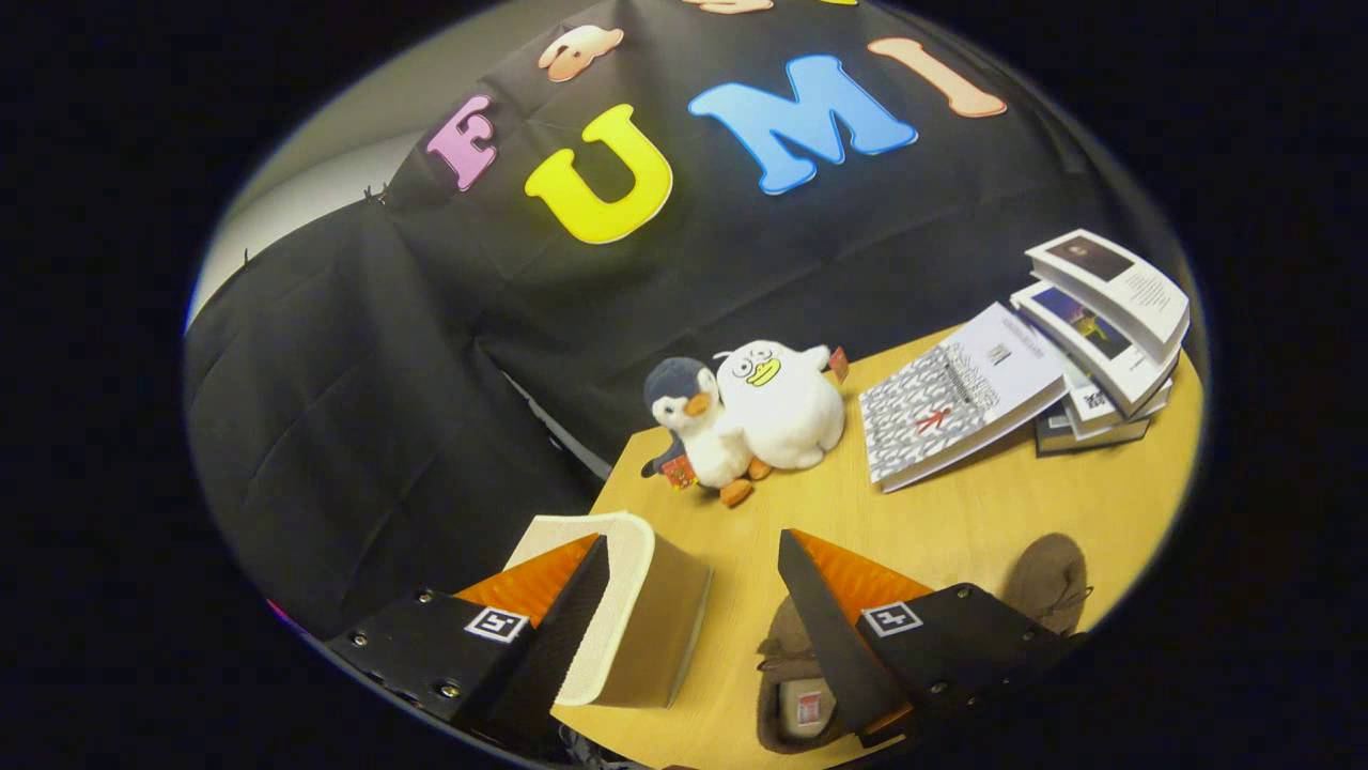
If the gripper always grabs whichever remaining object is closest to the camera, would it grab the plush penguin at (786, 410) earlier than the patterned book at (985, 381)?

no

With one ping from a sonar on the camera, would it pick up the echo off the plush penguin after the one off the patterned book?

yes

